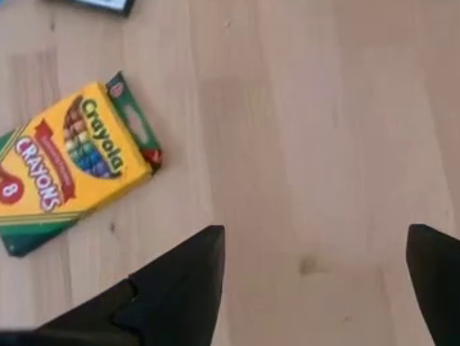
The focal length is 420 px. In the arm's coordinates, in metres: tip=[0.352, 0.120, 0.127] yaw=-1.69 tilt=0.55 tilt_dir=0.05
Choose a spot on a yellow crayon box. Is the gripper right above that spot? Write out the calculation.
Yellow crayon box: at (73, 157)
Going straight down, the gripper lands at: (324, 246)
Gap right in the picture ≈ -0.152 m
Gap up in the picture ≈ 0.054 m
Picture right, in the arm's axes = (cos(yaw), sin(yaw)) = (cos(-1.69), sin(-1.69)) = (-0.119, -0.993)
Picture up, in the arm's axes = (-sin(yaw), cos(yaw)) = (0.993, -0.119)
Move = gap right * picture right + gap up * picture up = -0.152 * (-0.119, -0.993) + 0.054 * (0.993, -0.119) = (0.072, 0.145) m
New position = tip + move = (0.352, 0.120) + (0.072, 0.145) = (0.424, 0.265) m
Distance to move = sqrt(0.072^2 + 0.145^2) = 0.162 m
Lined up (within 0.02 m)? 0.162 >= 0.02, so no
